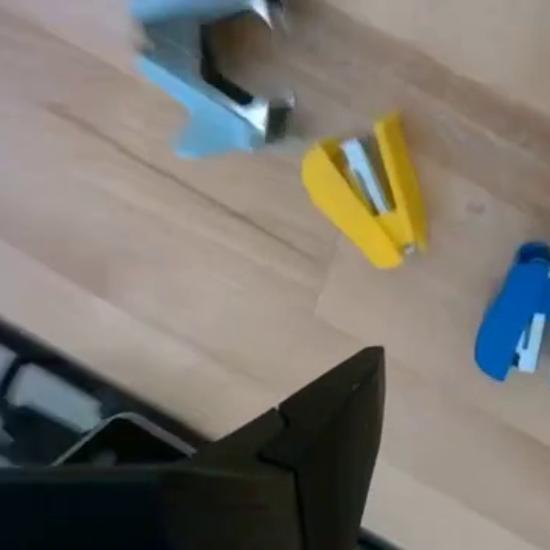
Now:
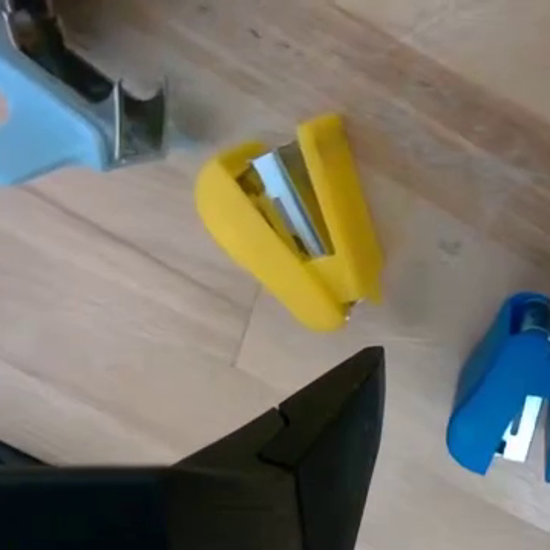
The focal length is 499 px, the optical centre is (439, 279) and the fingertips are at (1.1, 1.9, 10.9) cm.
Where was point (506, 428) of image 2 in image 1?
[519, 342]
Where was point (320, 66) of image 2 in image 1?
[387, 82]
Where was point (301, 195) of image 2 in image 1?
[374, 169]
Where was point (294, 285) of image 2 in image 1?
[368, 232]
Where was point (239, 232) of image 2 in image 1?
[331, 195]
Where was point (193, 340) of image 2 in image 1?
[282, 293]
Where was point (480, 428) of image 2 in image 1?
[498, 343]
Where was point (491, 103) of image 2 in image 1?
[504, 103]
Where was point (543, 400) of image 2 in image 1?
[546, 318]
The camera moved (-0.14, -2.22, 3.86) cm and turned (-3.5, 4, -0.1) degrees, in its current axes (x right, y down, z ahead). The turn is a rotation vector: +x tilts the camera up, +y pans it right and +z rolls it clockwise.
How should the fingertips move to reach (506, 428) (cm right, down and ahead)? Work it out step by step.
Match in image 1: (519, 342)
Lens distortion: small
With the camera's turn undone = (519, 342) rotated by (3.5, -4, 0.1) degrees = (483, 311)
Shift in y = 311 − 428 = -117 px
Pixels from centre = 311 − 279 = 32 px
Depth = (focal length × move down − pixels from centre × move ahead) ÷ shift = (499 × (-2.22) − 32 × 3.86) ÷ (-117) = (-1107.78 − 123.52) ÷ (-117) = -1231.3 ÷ (-117) = 10.5 cm
Right of the camera = (x − centre x) × depth ÷ focal length = (506 − 439) × 10.5 ÷ 499 = 1.4 cm
Down from the camera = (y − centre y) × depth ÷ focal length = (428 − 279) × 10.5 ÷ 499 = 3.1 cm
Offset = (right, down, depth) − fingertips = (1.4, 3.1, 10.5) − (1.1, 1.9, 10.9) = (0.3, 1.2, -0.4) cm
Is that point where the fingertips would close? maybe
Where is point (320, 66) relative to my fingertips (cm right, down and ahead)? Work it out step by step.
Match in image 1: (387, 82)
Lens distortion: small
With the camera's turn undone = (387, 82) rotated by (3.5, -4, 0.1) degrees = (350, 44)
Shift in x = 350 − 320 = 30 px
Pixels from centre = 350 − 439 = -89 px
Depth = (focal length × move right − pixels from centre × move ahead) ÷ shift = (499 × (-0.14) − (-89) × 3.86) ÷ 30 = (-69.86 − (-343.54)) ÷ 30 = 273.68 ÷ 30 = 9.1 cm
Right of the camera = (x − centre x) × depth ÷ focal length = (320 − 439) × 9.1 ÷ 499 = -2.2 cm
Down from the camera = (y − centre y) × depth ÷ focal length = (66 − 279) × 9.1 ÷ 499 = -3.9 cm
Offset = (right, down, depth) − fingertips = (-2.2, -3.9, 9.1) − (1.1, 1.9, 10.9) = (-3.3, -5.8, -1.8) cm
Is that point where the fingertips would close? no
